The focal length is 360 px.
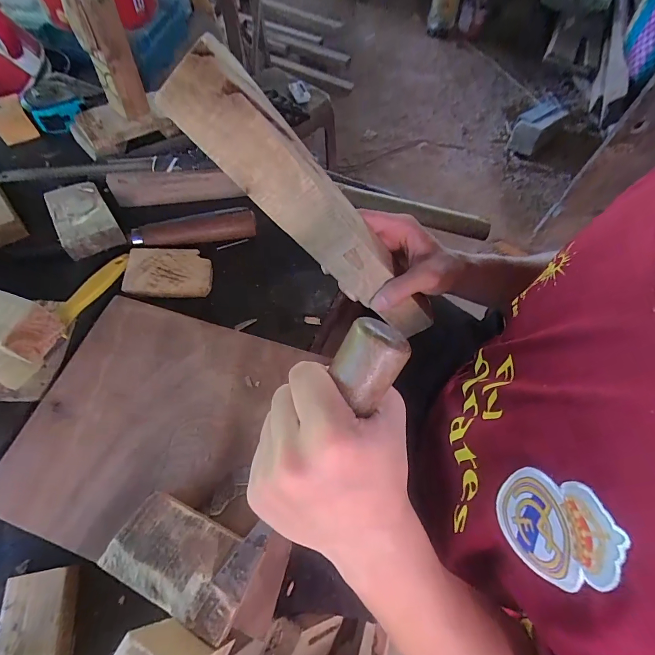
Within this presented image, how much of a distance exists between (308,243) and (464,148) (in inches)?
69.33

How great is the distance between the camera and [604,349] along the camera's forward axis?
0.186 metres

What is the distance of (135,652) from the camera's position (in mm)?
200

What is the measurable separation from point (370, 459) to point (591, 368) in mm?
125

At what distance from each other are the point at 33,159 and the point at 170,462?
0.483 m

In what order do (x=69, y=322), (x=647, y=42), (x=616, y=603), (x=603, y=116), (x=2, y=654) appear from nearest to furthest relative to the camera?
(x=616, y=603) < (x=2, y=654) < (x=69, y=322) < (x=647, y=42) < (x=603, y=116)

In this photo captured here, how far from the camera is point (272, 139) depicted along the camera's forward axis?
0.796 ft

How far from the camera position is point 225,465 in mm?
321

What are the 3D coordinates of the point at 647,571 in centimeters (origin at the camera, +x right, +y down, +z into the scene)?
(12.8, 9.7, 14.5)

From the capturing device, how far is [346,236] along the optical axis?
0.986 ft

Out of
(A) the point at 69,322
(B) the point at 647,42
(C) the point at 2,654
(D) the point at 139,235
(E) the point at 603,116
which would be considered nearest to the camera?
(C) the point at 2,654

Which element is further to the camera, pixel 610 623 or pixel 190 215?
pixel 190 215

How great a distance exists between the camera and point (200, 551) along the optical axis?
0.269 metres

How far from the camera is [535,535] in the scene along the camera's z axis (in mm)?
194

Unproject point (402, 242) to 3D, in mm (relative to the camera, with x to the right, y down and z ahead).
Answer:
(72, -82, 349)

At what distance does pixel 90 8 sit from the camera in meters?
0.377

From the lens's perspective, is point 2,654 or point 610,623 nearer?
point 610,623

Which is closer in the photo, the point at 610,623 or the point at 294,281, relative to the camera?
the point at 610,623

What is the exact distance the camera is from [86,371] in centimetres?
34.8

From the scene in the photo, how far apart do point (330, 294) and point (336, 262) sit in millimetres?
123

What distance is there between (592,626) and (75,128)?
0.707 m

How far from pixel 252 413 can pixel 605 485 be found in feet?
0.870

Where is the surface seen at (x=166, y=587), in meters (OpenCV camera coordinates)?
(-0.114, 0.185, 0.258)
